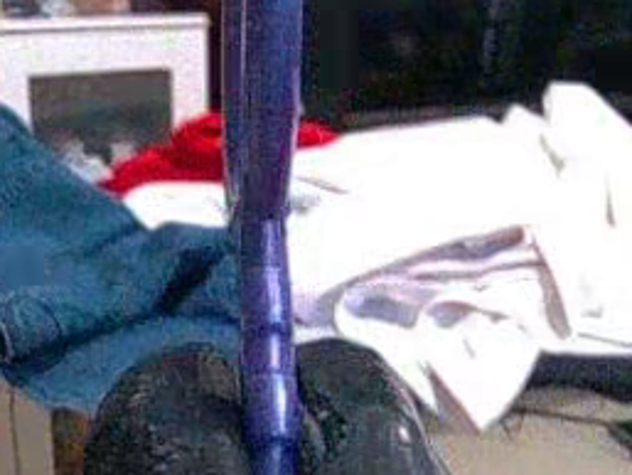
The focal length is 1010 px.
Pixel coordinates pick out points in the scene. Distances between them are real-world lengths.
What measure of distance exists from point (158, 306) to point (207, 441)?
0.52 m

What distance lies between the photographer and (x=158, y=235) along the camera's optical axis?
2.005 feet

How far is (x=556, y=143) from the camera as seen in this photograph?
71.4 centimetres

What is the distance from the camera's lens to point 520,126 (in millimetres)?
736

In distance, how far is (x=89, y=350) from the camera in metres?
0.56

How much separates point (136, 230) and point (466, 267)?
0.22m

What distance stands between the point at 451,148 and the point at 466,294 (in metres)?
0.12

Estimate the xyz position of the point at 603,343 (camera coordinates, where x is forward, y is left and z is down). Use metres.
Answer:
(0.578, -0.157, 0.060)

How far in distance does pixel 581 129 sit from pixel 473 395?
0.26 metres

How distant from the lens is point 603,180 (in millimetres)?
683

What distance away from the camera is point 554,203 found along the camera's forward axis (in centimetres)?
62.3

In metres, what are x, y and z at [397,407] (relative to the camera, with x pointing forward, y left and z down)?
(0.079, -0.006, 0.013)

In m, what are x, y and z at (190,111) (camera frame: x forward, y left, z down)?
(1.609, 0.204, -0.199)

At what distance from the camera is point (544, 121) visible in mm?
739

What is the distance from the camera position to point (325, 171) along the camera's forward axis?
2.266ft

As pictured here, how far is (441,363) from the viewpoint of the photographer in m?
0.55
